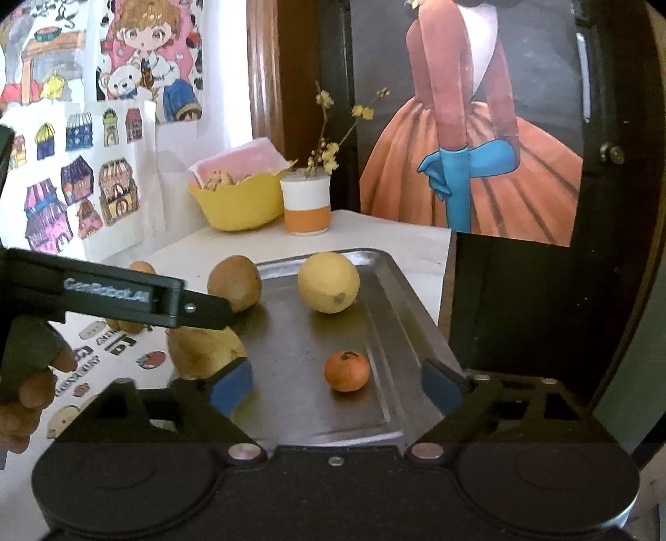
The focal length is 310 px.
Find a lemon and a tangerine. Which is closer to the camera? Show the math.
Lemon: at (328, 282), depth ≈ 26.6 cm
Tangerine: at (346, 371), depth ≈ 19.5 cm
Comparison: 19.5 < 26.6
Closer to the camera: tangerine
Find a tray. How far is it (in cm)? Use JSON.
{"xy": [387, 291], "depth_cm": 31.2}
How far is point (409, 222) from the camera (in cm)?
81.7
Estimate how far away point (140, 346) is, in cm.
26.3
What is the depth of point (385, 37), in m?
0.59
